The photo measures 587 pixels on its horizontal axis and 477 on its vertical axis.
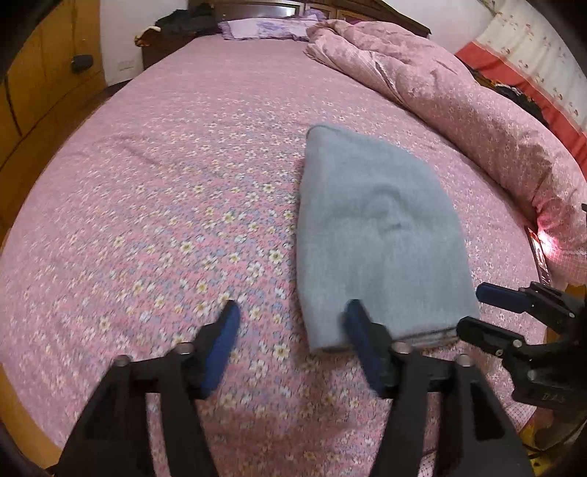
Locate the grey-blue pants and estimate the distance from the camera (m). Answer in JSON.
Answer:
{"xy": [378, 235], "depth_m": 0.149}

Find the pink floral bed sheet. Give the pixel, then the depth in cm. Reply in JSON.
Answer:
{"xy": [176, 205], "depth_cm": 18.4}

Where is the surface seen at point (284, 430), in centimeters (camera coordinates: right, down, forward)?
(-0.6, 11.7, 10.8)

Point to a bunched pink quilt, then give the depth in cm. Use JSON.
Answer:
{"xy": [458, 95], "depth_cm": 29.9}

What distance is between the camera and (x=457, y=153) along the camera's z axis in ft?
1.188

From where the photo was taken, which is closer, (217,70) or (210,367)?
(210,367)

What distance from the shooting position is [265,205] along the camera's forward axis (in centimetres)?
19.9

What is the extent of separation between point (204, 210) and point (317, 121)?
0.228 metres

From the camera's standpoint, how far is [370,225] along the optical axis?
0.501ft

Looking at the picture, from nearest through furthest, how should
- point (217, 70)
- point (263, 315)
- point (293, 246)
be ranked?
point (263, 315) → point (293, 246) → point (217, 70)

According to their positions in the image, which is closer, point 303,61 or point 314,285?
point 314,285

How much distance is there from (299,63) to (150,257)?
2.433ft

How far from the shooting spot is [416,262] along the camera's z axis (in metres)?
0.137

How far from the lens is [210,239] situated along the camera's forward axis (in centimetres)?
17.1

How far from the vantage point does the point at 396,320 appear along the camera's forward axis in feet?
0.377

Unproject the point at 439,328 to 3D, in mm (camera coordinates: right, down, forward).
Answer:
(91, 52, 114)

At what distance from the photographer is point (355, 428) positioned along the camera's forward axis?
11.4cm

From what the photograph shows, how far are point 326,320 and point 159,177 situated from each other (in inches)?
8.32

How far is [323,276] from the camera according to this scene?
0.133 m

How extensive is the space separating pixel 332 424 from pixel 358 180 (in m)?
0.179
